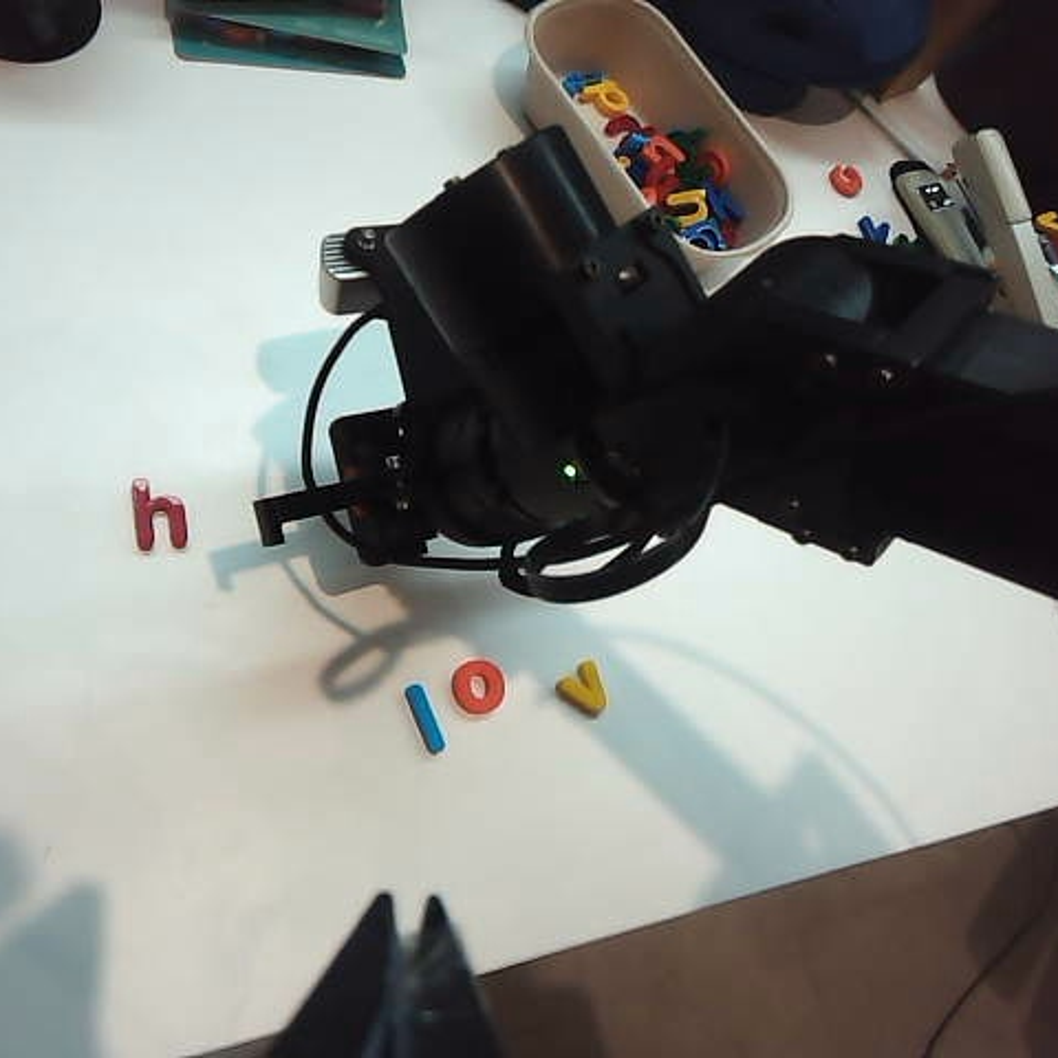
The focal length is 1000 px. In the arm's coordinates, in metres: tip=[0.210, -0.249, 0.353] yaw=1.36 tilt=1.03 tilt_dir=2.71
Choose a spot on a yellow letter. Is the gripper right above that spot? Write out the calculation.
Yellow letter: at (583, 688)
Spot straight below the gripper: (168, 1019)
Offset right in the image ≈ 0.164 m
Offset up in the image ≈ 0.145 m
Image right, in the arm's axes = (cos(yaw), sin(yaw)) = (cos(1.36), sin(1.36)) = (0.209, 0.978)
Image up, in the arm's axes = (-sin(yaw), cos(yaw)) = (-0.978, 0.209)
Move = offset right * image right + offset up * image up = 0.164 * (0.209, 0.978) + 0.145 * (-0.978, 0.209) = (-0.108, 0.191) m
Target = tip + move = (0.210, -0.249) + (-0.108, 0.191) = (0.102, -0.058) m
Length of the move = sqrt((-0.108)^2 + 0.191^2) = 0.219 m
Lined up (within 0.02 m)? 0.219 >= 0.02, so no
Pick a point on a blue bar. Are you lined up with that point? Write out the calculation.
Blue bar: at (424, 717)
Spot straight below the gripper: (168, 1019)
Offset right in the image ≈ 0.087 m
Offset up in the image ≈ 0.121 m
Image right, in the arm's axes = (cos(yaw), sin(yaw)) = (cos(1.36), sin(1.36)) = (0.209, 0.978)
Image up, in the arm's axes = (-sin(yaw), cos(yaw)) = (-0.978, 0.209)
Move = offset right * image right + offset up * image up = 0.087 * (0.209, 0.978) + 0.121 * (-0.978, 0.209) = (-0.100, 0.110) m
Target = tip + move = (0.210, -0.249) + (-0.100, 0.110) = (0.110, -0.139) m
Length of the move = sqrt((-0.100)^2 + 0.110^2) = 0.149 m
Lined up (within 0.02 m)? 0.149 >= 0.02, so no
